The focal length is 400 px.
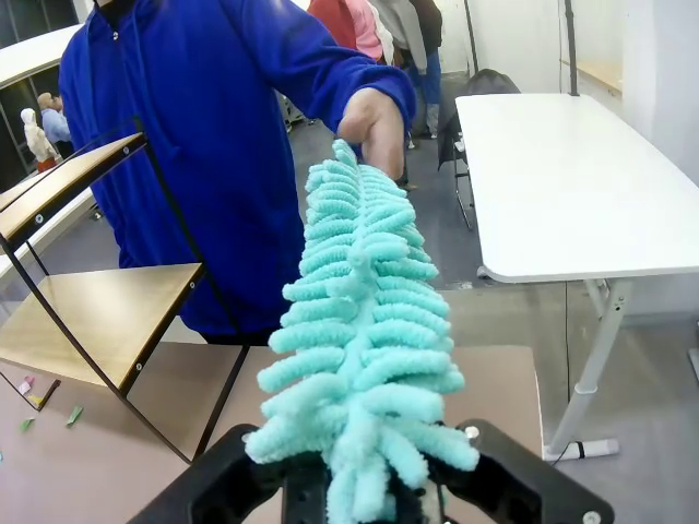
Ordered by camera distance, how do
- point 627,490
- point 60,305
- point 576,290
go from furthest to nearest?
1. point 576,290
2. point 627,490
3. point 60,305

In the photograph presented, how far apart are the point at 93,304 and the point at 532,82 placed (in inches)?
144.38

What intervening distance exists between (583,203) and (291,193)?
0.569 meters

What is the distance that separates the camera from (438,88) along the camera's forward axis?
2.948 meters

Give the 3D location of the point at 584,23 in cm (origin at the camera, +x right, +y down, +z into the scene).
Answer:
(179.8, -191.1, 219.3)

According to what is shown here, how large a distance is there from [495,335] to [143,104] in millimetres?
1438

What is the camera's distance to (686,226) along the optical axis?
0.566 metres

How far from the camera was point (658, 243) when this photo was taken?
54.9 cm

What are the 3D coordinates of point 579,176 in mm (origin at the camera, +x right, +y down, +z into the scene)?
(520, -218, 770)

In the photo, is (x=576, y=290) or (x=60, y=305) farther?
(x=576, y=290)

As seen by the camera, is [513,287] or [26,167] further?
[26,167]

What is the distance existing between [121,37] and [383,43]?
6.377ft

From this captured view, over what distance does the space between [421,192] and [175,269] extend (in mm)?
2210

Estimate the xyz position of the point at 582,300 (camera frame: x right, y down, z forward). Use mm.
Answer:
(1016, 124, 1511)

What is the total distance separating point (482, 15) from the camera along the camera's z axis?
2.742 meters

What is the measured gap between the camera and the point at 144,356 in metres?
0.363

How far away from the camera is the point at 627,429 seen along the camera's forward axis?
97.6 cm

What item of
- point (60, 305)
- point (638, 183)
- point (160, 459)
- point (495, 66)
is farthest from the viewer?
point (495, 66)

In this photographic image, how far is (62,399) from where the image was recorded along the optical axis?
0.546 meters

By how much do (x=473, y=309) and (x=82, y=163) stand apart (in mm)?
1564

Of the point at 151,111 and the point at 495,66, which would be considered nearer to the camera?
the point at 151,111

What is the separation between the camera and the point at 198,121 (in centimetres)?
49.4

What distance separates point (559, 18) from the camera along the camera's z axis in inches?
97.83
